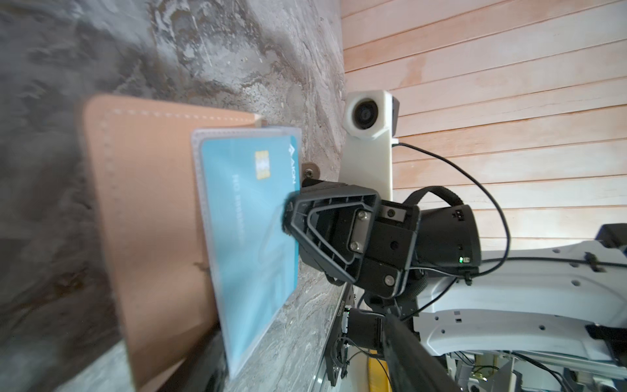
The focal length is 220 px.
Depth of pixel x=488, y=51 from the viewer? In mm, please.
It's about 515 millimeters away.
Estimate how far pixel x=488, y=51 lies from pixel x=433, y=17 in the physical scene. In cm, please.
The distance is about 14.9 centimeters.
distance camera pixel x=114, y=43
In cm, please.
I'd estimate 9.8 centimeters.
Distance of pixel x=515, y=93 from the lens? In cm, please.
I'd say 51.6 centimeters.
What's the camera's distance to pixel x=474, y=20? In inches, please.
Pixel x=474, y=20 sits about 20.0 inches away.
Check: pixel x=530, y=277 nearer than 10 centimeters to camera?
No
